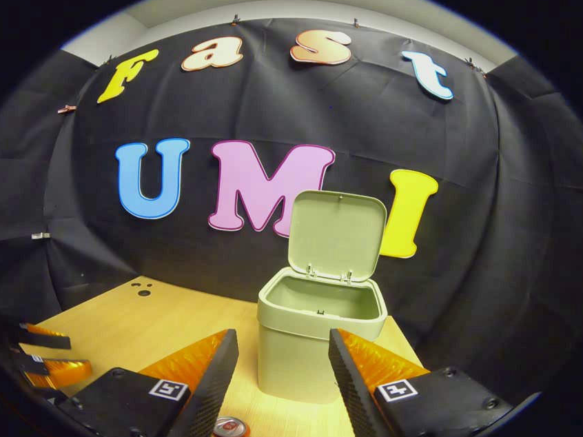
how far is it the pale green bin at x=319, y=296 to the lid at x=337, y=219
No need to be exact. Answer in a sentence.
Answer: A string stretched from the pale green bin at x=319, y=296 to the lid at x=337, y=219 would measure 21 cm.
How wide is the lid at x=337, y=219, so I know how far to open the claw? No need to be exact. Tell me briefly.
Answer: The lid at x=337, y=219 has a width of 20 cm.
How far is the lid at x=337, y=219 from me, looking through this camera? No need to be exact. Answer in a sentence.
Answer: In this image, the depth of the lid at x=337, y=219 is roughly 45 cm.
